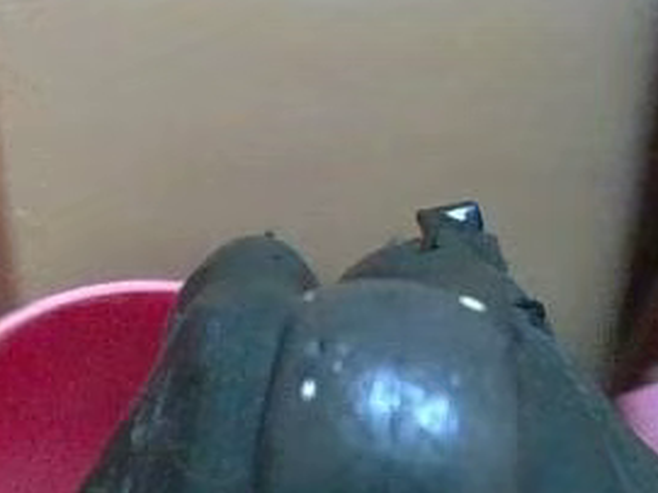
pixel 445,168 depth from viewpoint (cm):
67.2
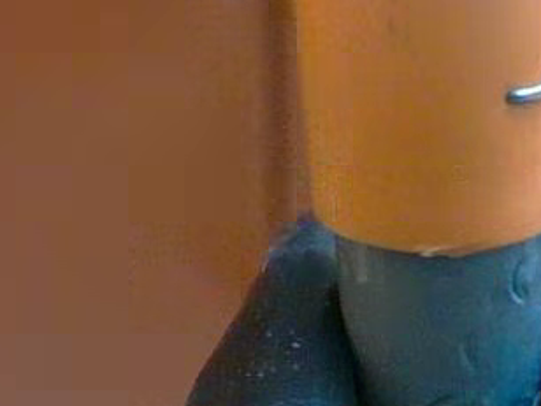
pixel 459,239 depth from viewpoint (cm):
5.7
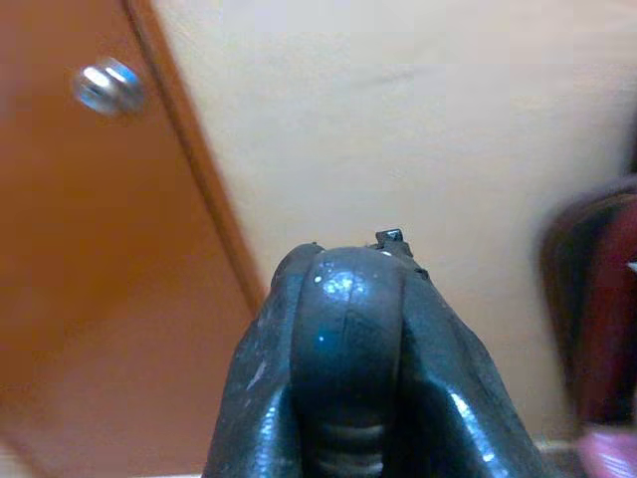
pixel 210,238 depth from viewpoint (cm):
64.1
